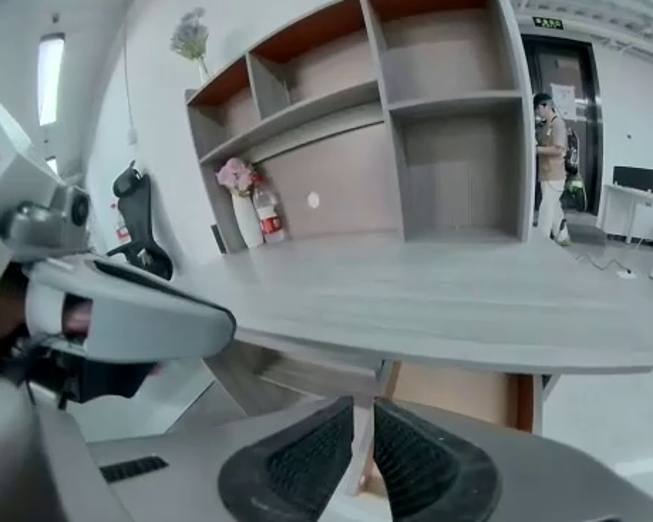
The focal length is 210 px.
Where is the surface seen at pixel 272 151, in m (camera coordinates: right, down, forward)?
(-0.183, -0.360, 0.688)

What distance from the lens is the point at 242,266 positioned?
1.960 ft

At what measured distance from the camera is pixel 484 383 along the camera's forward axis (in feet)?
0.714

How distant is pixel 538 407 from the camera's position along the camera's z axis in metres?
0.133

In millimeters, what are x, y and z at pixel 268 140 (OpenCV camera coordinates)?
(-197, -394, 673)

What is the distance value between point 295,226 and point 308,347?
602mm

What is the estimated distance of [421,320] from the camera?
0.676 ft

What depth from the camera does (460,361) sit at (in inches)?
5.68

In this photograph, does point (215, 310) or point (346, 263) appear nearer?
point (215, 310)

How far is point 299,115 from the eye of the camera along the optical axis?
1.720 feet

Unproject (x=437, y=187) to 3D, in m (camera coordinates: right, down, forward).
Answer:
(0.275, -0.197, 0.496)

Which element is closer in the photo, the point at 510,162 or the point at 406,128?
the point at 510,162

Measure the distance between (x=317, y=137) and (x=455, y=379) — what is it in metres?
0.670

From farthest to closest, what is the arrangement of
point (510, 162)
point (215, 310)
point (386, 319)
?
point (510, 162)
point (386, 319)
point (215, 310)

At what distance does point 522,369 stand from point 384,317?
0.484 ft

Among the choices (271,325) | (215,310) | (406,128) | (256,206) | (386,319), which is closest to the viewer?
(215,310)

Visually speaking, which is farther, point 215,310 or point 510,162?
point 510,162

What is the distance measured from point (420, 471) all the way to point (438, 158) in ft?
1.926

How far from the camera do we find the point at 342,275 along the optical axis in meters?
0.370

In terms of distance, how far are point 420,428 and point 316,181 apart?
0.691 m

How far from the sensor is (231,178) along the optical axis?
706 millimetres

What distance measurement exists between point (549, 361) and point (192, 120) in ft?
3.442

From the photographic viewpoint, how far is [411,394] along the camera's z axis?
0.806ft
